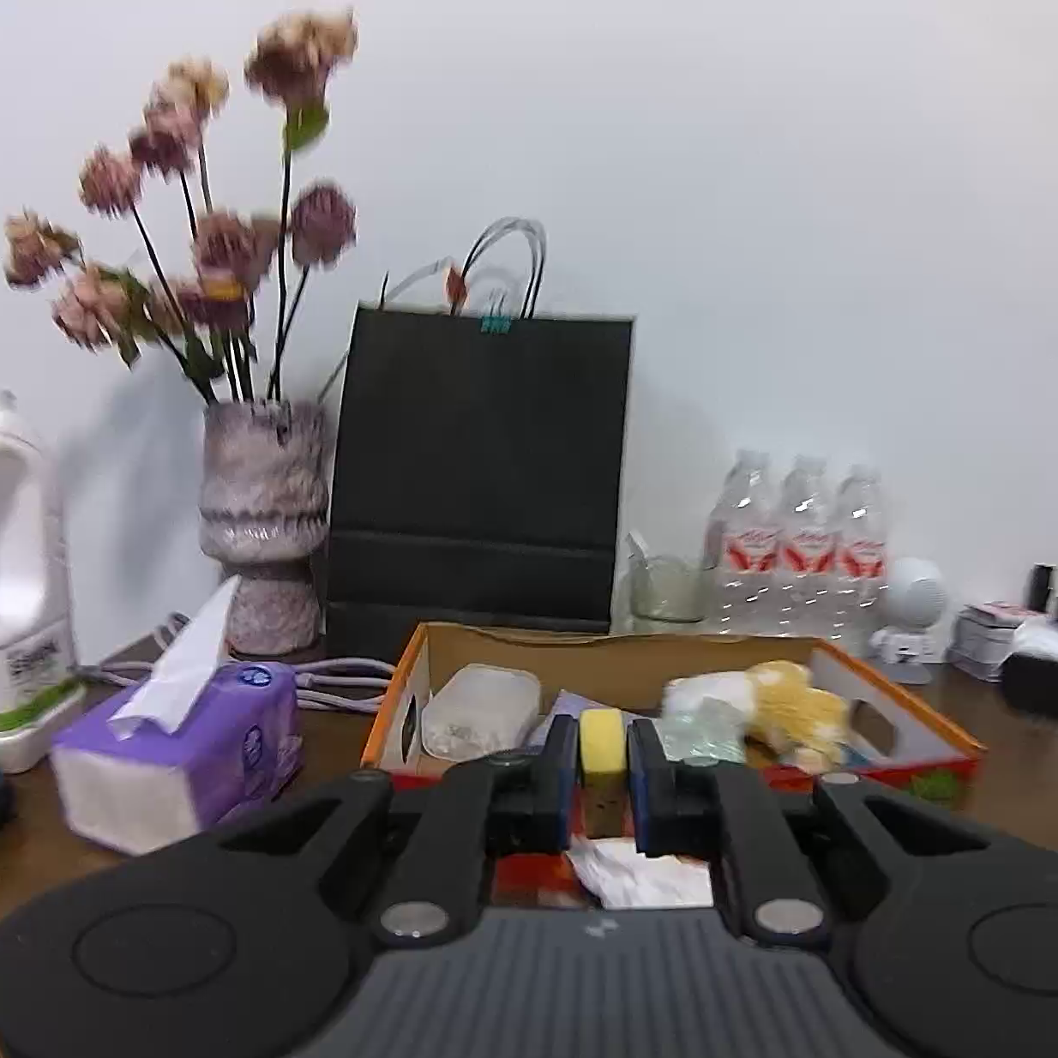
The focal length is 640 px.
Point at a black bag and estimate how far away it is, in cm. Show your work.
Pixel: (479, 472)
Edge pixels: (333, 477), (620, 498)
Size in the image = √((620 − 333)² + (498 − 477)²) = 288 px
Actual size ≈ 24.7 cm
Distance from the camera = focal length × actual size ÷ size in the image = 640 × 24.7 ÷ 288 = 54.9 cm
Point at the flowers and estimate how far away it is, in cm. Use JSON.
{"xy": [205, 232], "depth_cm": 36.9}
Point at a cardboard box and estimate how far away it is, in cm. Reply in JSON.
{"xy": [919, 726], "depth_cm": 37.1}
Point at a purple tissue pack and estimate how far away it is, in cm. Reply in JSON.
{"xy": [179, 755], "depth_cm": 23.5}
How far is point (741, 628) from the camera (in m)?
0.645
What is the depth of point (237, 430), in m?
0.490
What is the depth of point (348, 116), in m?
0.542
